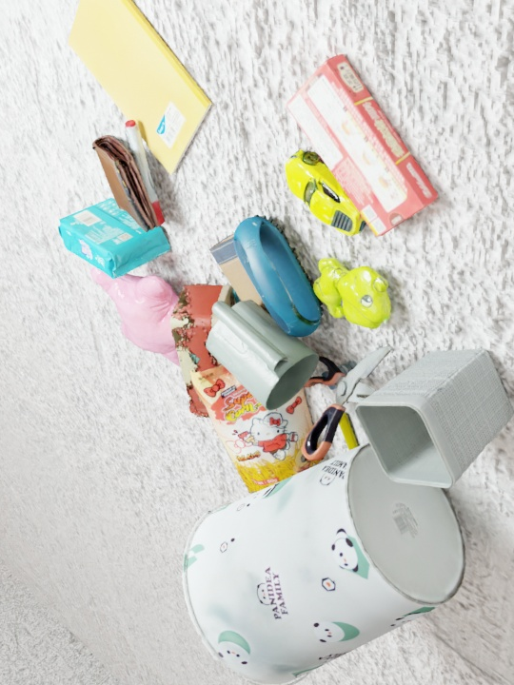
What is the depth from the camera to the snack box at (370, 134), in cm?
78.4
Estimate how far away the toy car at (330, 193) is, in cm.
85.0
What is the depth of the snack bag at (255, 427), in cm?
109.3
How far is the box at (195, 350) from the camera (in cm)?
110.7
